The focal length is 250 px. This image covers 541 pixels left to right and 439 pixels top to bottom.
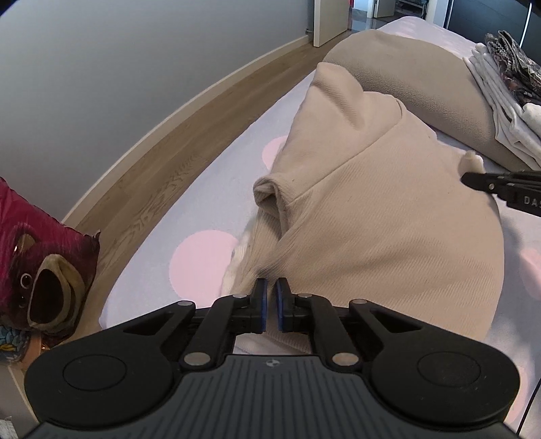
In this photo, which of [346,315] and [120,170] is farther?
[120,170]

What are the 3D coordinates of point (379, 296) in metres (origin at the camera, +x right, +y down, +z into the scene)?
(0.059, 0.039, 0.127)

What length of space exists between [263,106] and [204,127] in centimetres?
30.0

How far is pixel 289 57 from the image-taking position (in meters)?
1.405

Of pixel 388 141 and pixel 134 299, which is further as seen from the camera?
pixel 134 299

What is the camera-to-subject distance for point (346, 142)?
0.170 m

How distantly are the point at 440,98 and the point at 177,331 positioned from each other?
0.377m

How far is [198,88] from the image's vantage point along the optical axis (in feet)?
3.467

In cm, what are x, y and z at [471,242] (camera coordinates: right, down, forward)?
(13.6, 1.2, 13.3)

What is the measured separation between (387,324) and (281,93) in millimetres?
1291

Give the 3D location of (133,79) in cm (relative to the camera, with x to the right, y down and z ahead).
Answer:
(-53.9, -56.8, 74.6)

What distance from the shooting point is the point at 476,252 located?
127mm

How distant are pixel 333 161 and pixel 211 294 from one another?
0.142 metres

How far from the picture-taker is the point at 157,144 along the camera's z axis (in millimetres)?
1009

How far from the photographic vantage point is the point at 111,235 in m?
0.790

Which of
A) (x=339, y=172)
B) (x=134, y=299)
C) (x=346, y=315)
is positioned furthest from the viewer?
(x=134, y=299)

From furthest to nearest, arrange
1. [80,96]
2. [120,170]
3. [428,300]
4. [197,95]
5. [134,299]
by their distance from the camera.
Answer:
[197,95]
[120,170]
[80,96]
[134,299]
[428,300]

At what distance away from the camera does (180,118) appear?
105.4cm

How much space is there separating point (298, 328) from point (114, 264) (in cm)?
84.5

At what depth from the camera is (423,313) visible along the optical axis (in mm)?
116

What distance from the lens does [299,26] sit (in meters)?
1.341

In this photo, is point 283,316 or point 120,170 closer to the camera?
point 283,316

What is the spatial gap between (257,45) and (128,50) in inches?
31.06
